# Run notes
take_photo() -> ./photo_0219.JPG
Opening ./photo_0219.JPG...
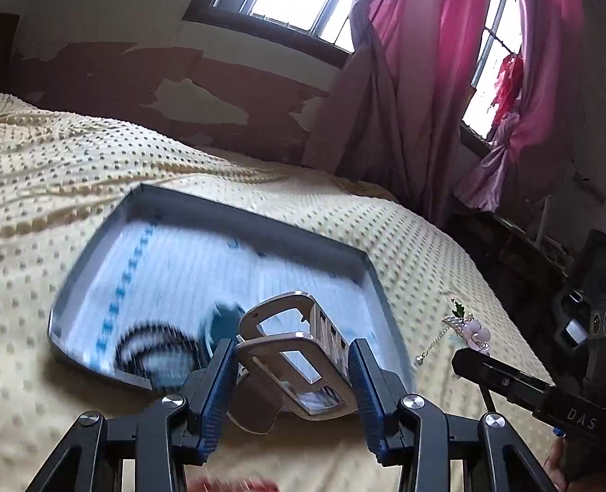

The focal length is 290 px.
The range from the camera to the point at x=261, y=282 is 0.335 meters.
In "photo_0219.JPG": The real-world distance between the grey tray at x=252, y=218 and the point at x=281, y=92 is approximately 0.791 meters.
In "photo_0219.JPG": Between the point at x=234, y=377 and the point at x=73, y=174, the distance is 0.405 meters.
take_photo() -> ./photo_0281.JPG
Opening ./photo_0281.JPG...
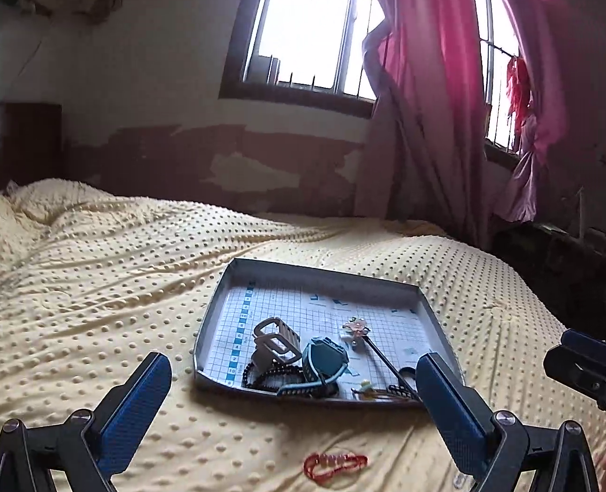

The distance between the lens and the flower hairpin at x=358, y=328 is 0.401 meters.
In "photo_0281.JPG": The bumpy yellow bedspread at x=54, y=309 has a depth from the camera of 0.282 meters.
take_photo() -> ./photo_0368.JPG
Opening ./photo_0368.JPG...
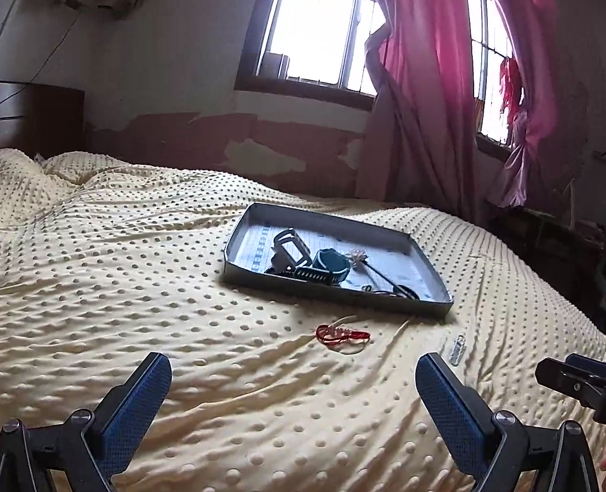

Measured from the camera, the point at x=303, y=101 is 1.205 meters away.
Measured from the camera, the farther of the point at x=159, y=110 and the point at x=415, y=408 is the point at x=159, y=110.
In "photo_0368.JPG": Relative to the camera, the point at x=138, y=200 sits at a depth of 0.516 meters.
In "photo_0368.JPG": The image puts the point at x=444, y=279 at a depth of 0.507 meters.
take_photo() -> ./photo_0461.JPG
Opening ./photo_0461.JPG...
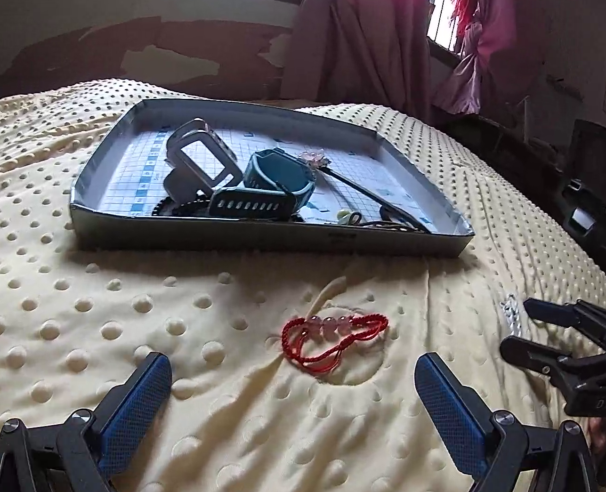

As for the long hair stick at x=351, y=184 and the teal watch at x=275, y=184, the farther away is the long hair stick.
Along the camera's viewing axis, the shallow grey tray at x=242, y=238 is 0.173 meters out.
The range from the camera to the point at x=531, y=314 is 0.190 meters.
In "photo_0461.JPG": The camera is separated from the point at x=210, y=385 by 0.099 meters.
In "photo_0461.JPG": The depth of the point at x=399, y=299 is 0.182 meters.
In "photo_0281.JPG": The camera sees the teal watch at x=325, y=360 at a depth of 0.323 meters.
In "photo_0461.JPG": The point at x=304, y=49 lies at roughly 0.887 meters from the camera.
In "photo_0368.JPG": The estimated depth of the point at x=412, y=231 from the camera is 0.649 meters.
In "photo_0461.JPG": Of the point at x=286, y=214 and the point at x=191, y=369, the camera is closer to the point at x=191, y=369.
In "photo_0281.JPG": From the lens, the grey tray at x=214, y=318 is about 0.371 meters away.
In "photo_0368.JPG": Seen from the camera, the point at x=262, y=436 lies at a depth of 0.174 meters.
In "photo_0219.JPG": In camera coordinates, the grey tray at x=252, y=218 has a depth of 0.379 meters.
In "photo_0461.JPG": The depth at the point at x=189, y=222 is 0.154 meters.
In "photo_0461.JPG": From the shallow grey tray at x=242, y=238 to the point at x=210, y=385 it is 0.094 meters.
